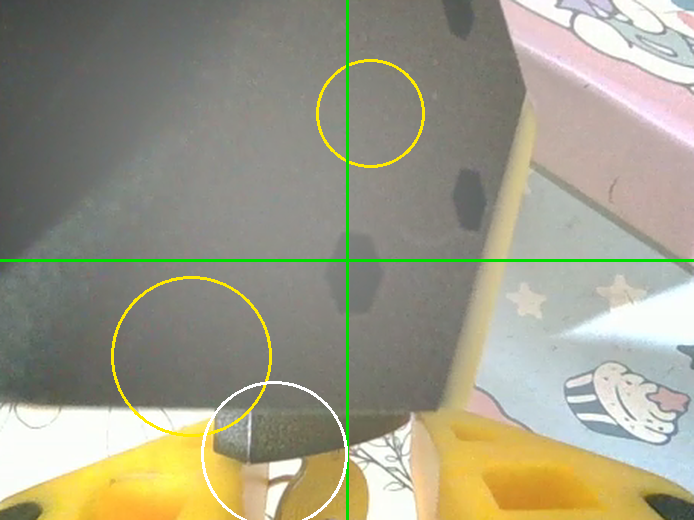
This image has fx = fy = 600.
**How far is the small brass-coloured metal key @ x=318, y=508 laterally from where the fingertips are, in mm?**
Left: 3 mm

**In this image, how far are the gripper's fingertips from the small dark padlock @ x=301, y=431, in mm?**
24 mm

